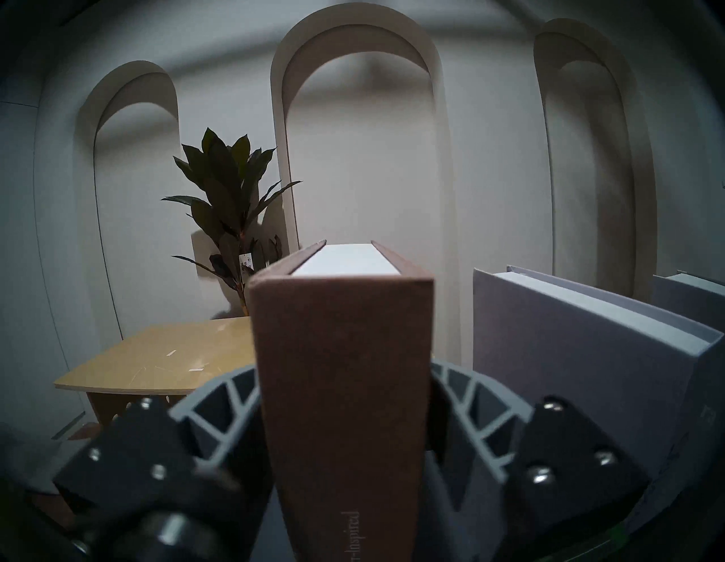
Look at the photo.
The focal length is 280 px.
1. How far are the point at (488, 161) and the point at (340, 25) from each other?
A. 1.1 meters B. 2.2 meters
A.
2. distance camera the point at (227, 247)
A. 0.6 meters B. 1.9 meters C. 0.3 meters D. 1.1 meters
D.
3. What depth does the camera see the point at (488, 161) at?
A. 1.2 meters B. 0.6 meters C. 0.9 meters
A.
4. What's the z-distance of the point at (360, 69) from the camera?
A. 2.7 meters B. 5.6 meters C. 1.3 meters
C.
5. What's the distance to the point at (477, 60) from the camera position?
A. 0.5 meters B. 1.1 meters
B.
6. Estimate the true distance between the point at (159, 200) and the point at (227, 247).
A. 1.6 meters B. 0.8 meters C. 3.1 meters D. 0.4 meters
B.
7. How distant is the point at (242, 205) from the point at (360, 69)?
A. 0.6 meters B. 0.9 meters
B.
